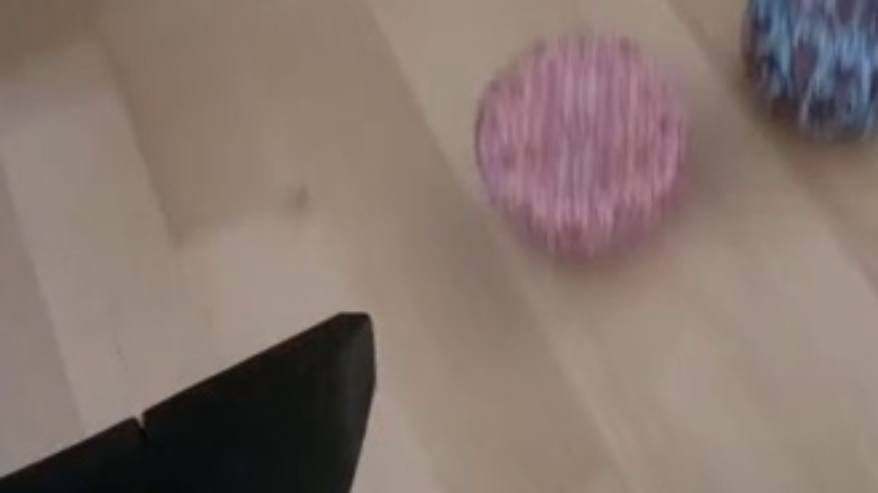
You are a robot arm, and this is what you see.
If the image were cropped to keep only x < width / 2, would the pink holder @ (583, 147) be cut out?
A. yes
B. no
A. yes
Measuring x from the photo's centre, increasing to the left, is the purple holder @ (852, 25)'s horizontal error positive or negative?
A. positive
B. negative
B. negative
